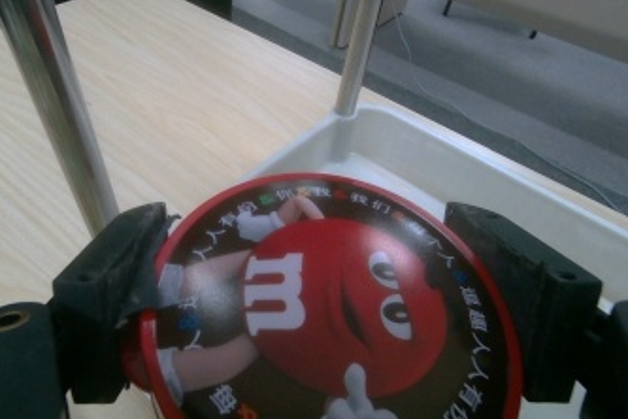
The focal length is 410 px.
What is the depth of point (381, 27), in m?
1.693
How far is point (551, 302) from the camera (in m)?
0.067
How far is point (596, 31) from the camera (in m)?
0.669
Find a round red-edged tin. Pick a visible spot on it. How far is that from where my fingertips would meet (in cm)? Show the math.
Where the fingertips would meet: pixel (299, 223), depth: about 11.2 cm
Round red-edged tin: pixel (336, 306), depth: about 7.4 cm
Ahead = object depth - fingertip depth = 7.4 - 11.2 = -3.8 cm
Right of the fingertips: about 0.4 cm
Down from the fingertips: about 1.3 cm
Straight-line distance = sqrt(ahead^2 + right^2 + down^2) = sqrt((-3.8)^2 + 0.4^2 + 1.3^2) = 4.0 cm
